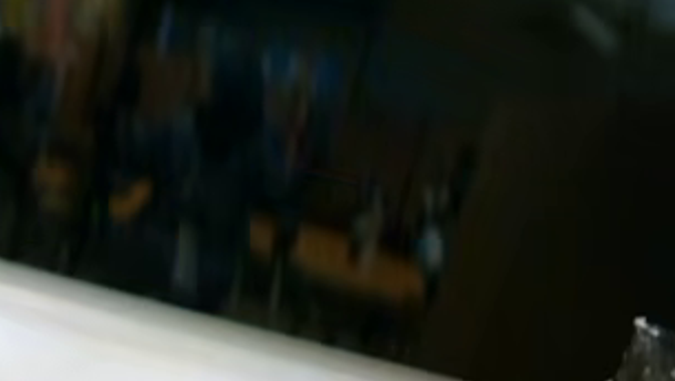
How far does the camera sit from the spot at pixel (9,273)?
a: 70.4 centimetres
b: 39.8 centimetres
a

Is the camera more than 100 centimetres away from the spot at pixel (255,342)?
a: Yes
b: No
b

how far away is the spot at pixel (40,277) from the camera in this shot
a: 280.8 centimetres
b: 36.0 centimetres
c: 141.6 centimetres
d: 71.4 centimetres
d

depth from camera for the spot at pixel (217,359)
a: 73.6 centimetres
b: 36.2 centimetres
a

